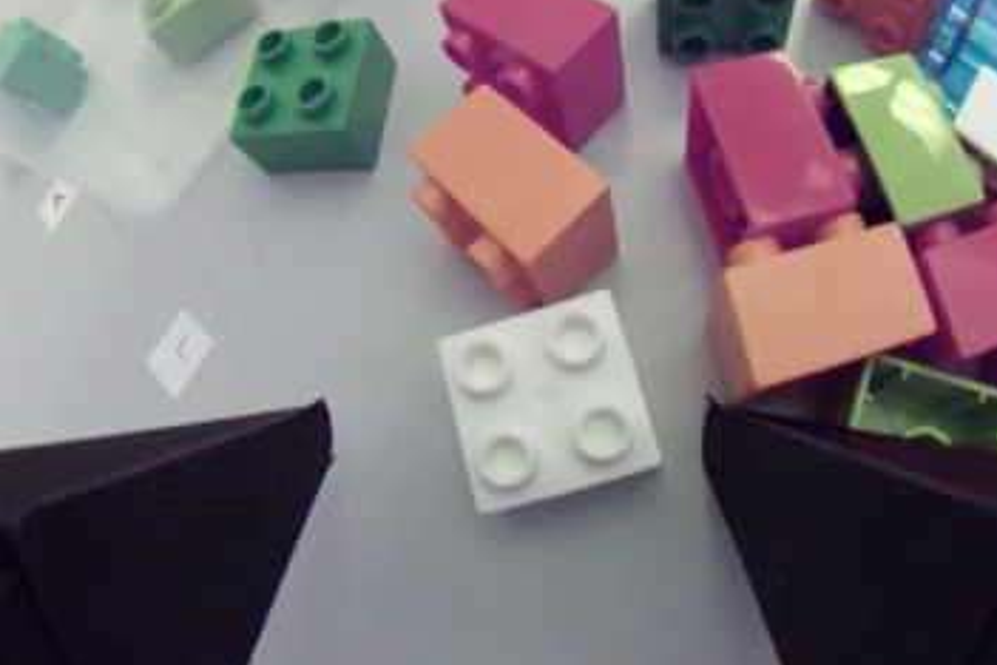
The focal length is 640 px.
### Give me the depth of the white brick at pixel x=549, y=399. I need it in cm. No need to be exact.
10

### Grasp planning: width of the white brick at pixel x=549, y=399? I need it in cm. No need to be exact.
3

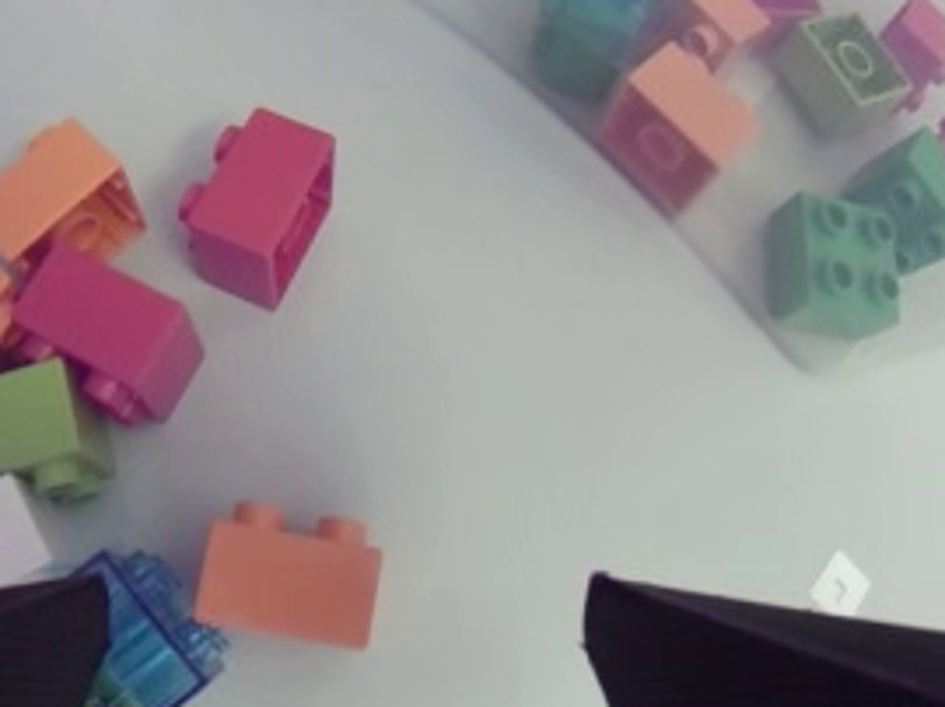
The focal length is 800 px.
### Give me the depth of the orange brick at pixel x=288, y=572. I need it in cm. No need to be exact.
14

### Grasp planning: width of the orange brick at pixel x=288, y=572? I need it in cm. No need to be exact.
2

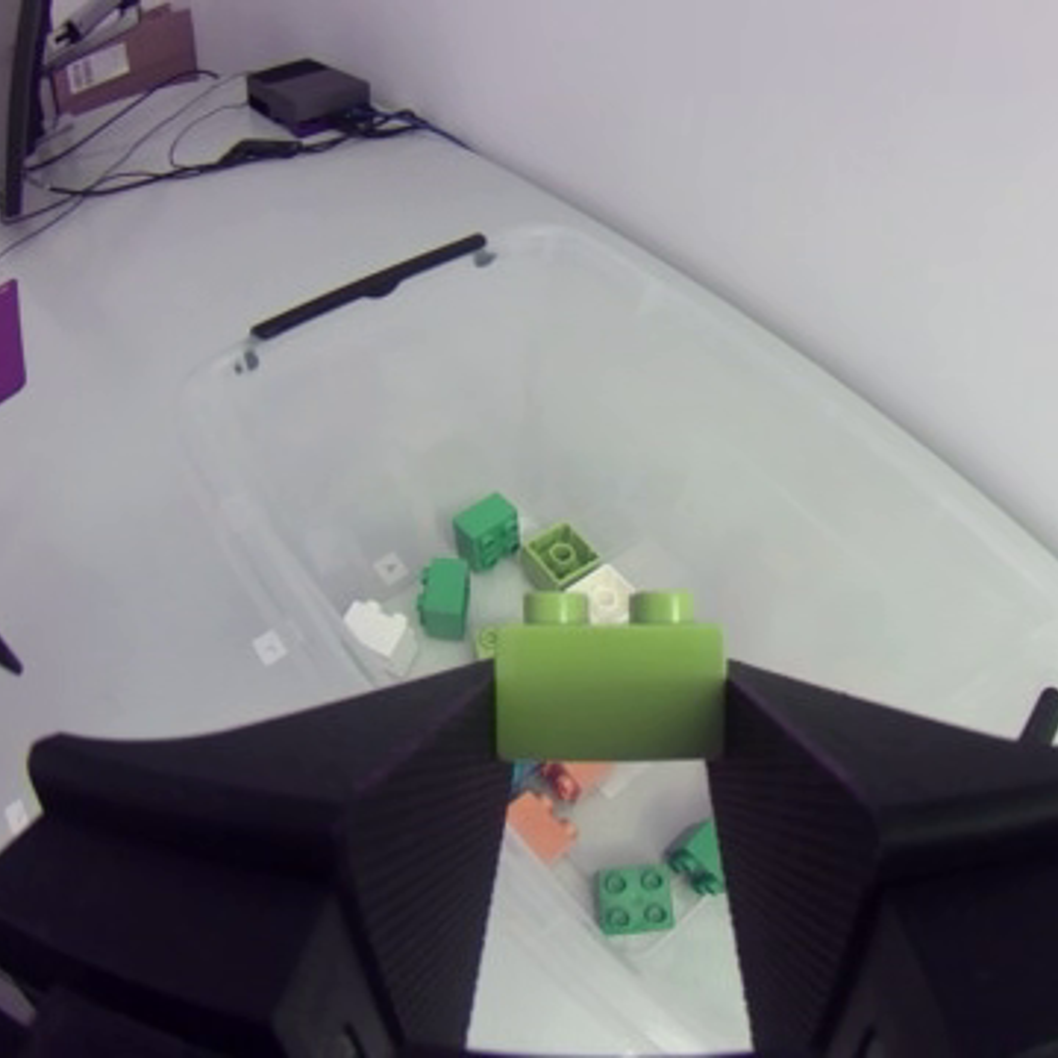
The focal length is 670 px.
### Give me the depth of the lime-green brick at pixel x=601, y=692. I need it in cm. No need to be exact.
9

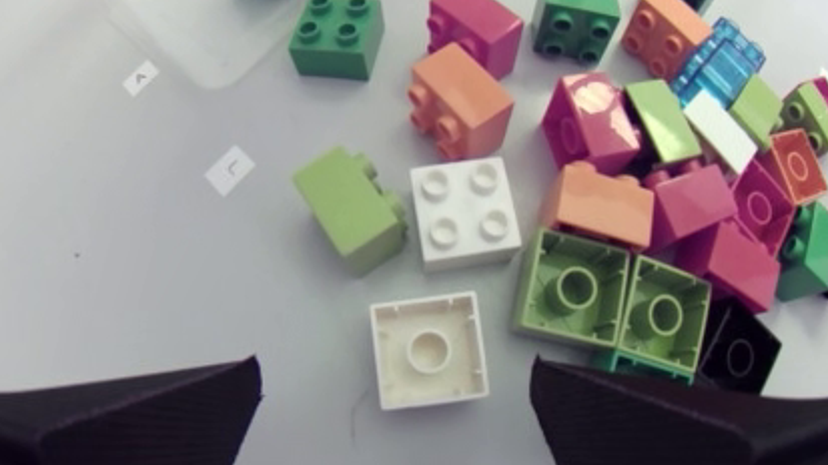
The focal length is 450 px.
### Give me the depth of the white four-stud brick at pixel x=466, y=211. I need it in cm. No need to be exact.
14

